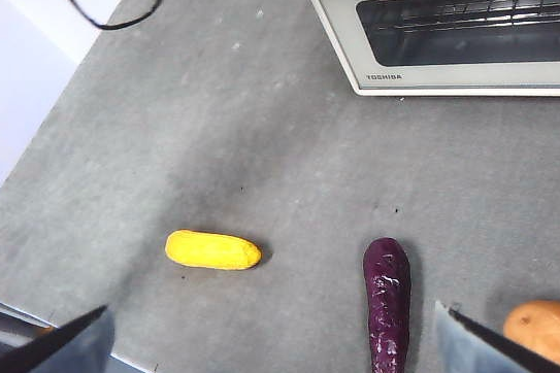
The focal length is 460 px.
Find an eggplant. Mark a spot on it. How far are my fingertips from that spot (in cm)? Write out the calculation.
Where the fingertips would meet: at (280, 316), depth: about 13.4 cm
Eggplant: at (386, 259), depth: about 44.0 cm
Ahead = object depth - fingertip depth = 44.0 - 13.4 = 30.6 cm
Right of the fingertips: about 10.0 cm
Down from the fingertips: about 0.4 cm
Distance = sqrt(ahead^2 + right^2 + down^2) = sqrt(30.6^2 + 10.0^2 + 0.4^2) = 32.2 cm
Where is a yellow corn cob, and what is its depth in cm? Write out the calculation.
Location: (191, 248)
Opposite edges: (210, 267), (215, 234)
Size in the image = sqrt((215 - 210)^2 + (267 - 234)^2) = 33 px
Real size: about 4.0 cm
Depth = focal length * real size / size in the image = 460 * 4.0 / 33 = 55.8 cm
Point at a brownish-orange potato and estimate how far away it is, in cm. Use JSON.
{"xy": [553, 329], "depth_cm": 33.8}
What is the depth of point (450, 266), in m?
0.45
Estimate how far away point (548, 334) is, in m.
0.34
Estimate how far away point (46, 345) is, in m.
0.10
